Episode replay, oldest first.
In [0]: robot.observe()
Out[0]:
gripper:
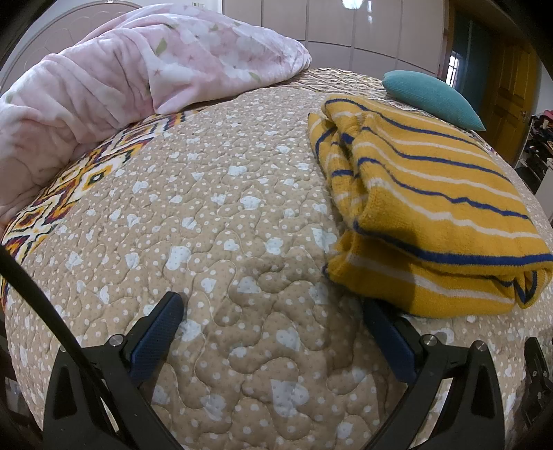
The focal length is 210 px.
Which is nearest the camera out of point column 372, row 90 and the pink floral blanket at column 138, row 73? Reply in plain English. Comparing how far point column 372, row 90 and the pink floral blanket at column 138, row 73 are from the camera, the nearer is the pink floral blanket at column 138, row 73.
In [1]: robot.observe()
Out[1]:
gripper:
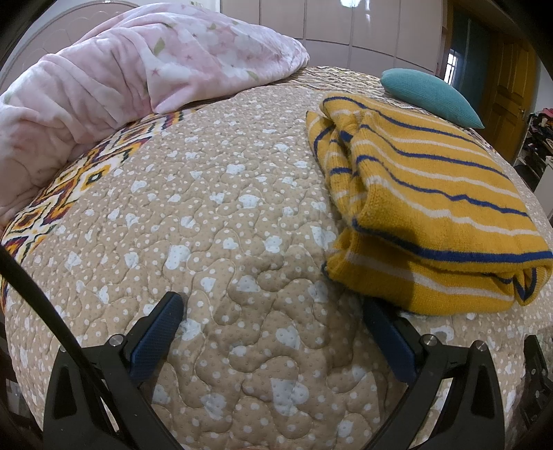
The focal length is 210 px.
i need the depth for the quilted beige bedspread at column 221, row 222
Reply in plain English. The quilted beige bedspread at column 221, row 222 has a depth from the camera of 13.9 centimetres.
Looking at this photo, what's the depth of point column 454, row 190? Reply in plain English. From the look of it, point column 454, row 190 is 9.3 centimetres from the camera.
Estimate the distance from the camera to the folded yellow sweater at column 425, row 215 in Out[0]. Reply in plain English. The camera sees the folded yellow sweater at column 425, row 215 in Out[0] at a depth of 7.5 centimetres.
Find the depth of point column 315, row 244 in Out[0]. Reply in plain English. The distance between the lens and point column 315, row 244 in Out[0] is 13.0 centimetres.
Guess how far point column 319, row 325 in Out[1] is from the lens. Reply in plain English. Along the camera's viewing axis, point column 319, row 325 in Out[1] is 9.5 centimetres out.
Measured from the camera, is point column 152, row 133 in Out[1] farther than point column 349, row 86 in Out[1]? No
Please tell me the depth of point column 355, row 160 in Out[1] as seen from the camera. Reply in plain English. The camera sees point column 355, row 160 in Out[1] at a depth of 9.1 centimetres.
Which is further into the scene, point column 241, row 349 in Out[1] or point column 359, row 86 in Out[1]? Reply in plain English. Between point column 241, row 349 in Out[1] and point column 359, row 86 in Out[1], the one lying at greater depth is point column 359, row 86 in Out[1].
